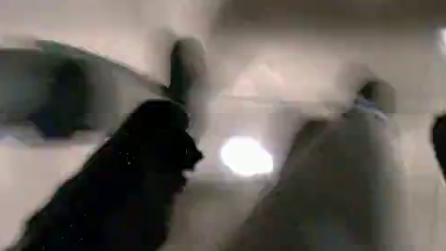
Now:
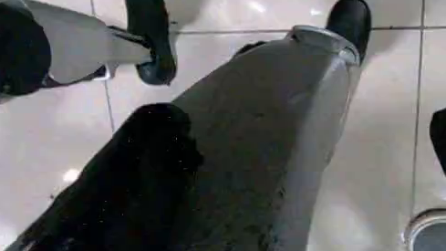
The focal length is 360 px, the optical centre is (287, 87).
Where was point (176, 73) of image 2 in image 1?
[207, 131]
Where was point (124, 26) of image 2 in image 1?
[163, 84]
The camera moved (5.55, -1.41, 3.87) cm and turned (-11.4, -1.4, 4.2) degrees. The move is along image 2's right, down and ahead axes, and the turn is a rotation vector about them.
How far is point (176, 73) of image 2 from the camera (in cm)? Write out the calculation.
In image 1: (207, 131)
Lens distortion: small
With the camera's turn undone = (207, 131) rotated by (11.4, 1.4, -4.2) degrees = (217, 64)
Disparity in x = 217 - 176 = 41 px
Pixels from centre = 217 - 287 = -70 px
Depth = (focal length · move right - pixels from centre · move ahead) / disparity = (360 · 5.55 - (-70) · 3.87) / 41 = (1998 - (-270.9)) / 41 = 2268.9 / 41 = 55.3 cm
